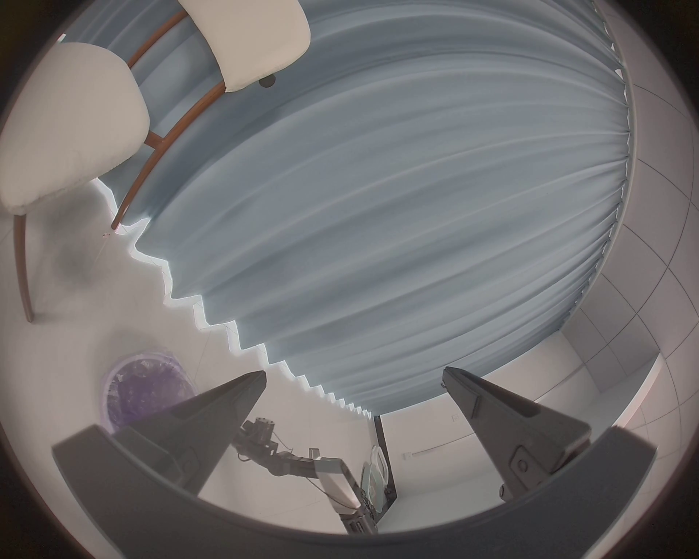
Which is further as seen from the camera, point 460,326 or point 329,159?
point 460,326

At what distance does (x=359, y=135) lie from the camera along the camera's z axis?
40.2cm

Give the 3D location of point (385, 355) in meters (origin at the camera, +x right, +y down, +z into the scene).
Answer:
(0.210, 0.437, 1.037)

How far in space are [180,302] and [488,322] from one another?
5.194ft

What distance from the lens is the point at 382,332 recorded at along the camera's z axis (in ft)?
2.683

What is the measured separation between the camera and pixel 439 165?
15.25 inches

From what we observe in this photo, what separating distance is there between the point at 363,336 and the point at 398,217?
21.08 inches

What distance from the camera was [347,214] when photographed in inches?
21.11

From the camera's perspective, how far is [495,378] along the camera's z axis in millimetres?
1821

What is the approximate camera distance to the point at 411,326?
88.2cm

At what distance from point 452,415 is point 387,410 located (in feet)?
2.692

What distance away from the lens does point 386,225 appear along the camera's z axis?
52.3 centimetres

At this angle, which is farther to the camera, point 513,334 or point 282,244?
point 513,334

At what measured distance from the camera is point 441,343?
1042 mm

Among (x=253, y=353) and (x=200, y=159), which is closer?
(x=200, y=159)

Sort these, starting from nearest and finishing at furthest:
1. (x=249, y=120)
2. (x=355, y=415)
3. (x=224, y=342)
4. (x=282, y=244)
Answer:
1. (x=249, y=120)
2. (x=282, y=244)
3. (x=224, y=342)
4. (x=355, y=415)

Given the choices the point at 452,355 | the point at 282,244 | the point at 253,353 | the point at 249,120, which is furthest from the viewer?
the point at 452,355

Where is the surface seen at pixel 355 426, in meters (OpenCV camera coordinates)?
(0.054, 1.440, 1.564)

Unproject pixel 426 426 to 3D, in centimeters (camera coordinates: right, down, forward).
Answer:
(94.6, 180.1, 185.4)

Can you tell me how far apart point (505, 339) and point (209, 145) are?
6.814 ft

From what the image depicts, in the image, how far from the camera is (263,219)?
45.3 centimetres

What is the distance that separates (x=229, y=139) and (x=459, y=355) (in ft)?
5.643

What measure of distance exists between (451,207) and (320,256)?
0.418 meters
